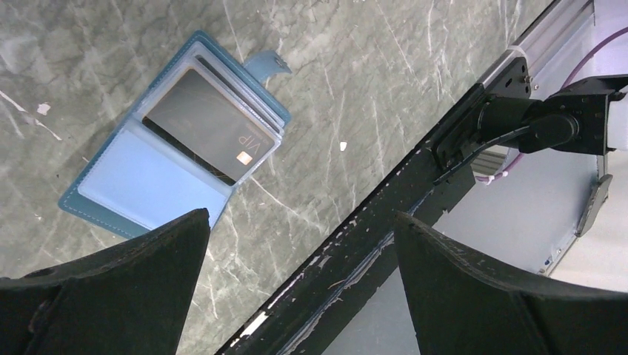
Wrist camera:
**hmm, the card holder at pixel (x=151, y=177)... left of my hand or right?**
It's left for the card holder at pixel (x=151, y=177).

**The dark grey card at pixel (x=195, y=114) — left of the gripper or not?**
yes

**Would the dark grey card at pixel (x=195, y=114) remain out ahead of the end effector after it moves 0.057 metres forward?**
yes

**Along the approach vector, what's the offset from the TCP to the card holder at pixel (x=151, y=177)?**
6.5 centimetres from the fingertips.

